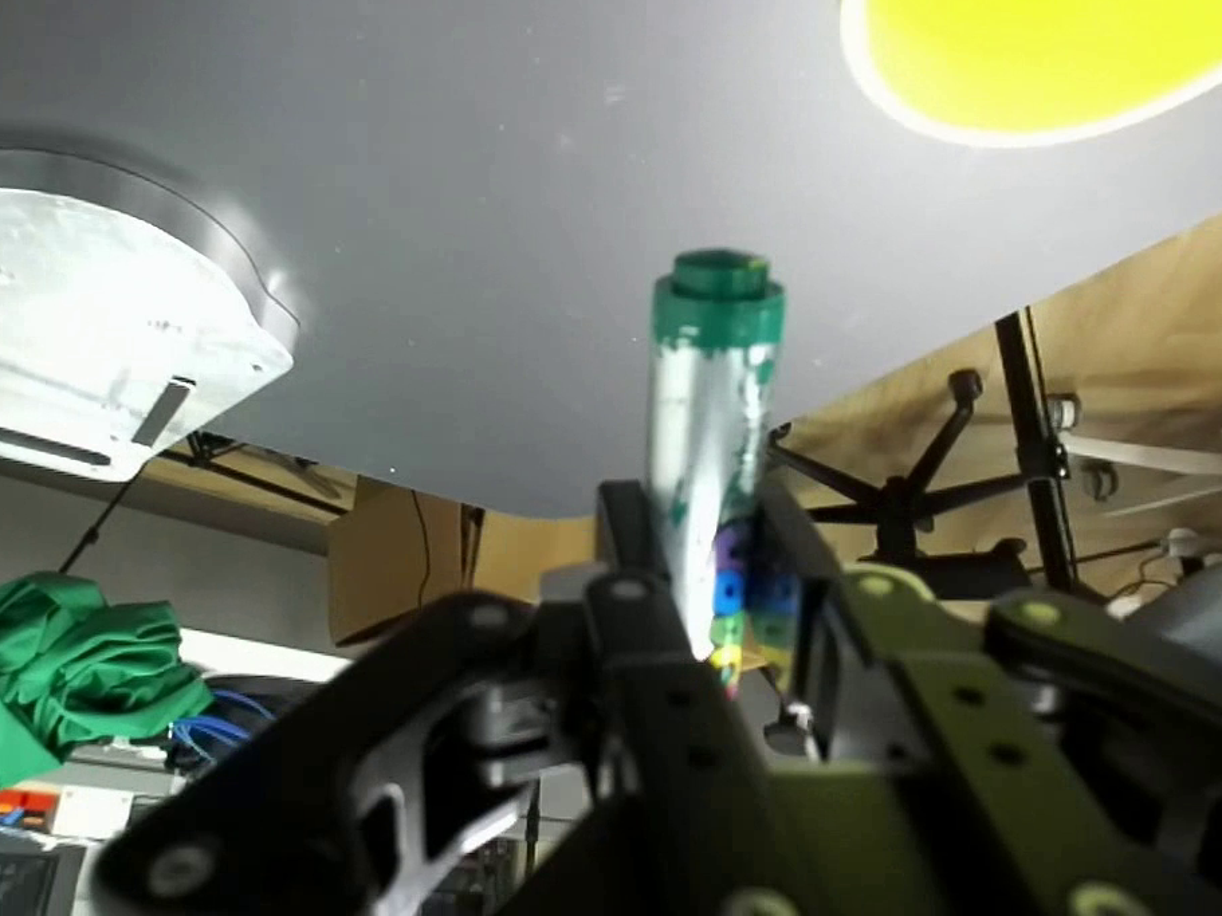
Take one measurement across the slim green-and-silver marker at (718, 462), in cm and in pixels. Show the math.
True size ~ 1.7 cm
Edges: (647, 459), (761, 464)
Apparent size = sqrt((761 - 647)**2 + (464 - 459)**2) = 114 px
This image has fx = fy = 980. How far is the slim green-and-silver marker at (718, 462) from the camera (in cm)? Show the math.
Distance from the camera = focal length * true size / apparent size = 980 * 1.7 / 114 = 14.6 cm
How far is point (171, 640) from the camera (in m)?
1.242
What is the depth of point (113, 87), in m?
0.345
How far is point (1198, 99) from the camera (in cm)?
31.5
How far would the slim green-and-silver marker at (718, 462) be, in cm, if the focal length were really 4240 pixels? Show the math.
Distance from the camera = focal length * true size / apparent size = 4240 * 1.7 / 114 = 63.2 cm
